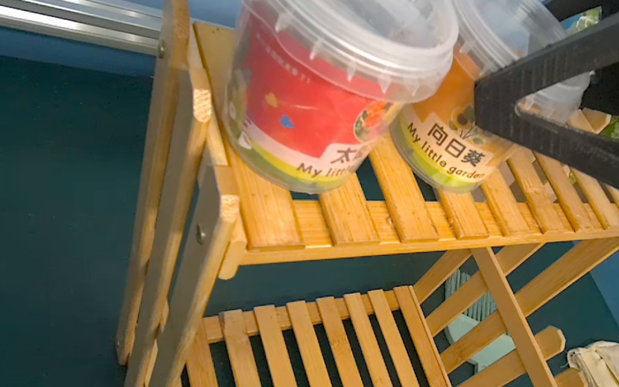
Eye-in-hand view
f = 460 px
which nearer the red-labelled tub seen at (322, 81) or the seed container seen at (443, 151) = The red-labelled tub.
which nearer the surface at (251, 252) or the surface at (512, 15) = The surface at (251, 252).
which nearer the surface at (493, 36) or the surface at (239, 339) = The surface at (493, 36).
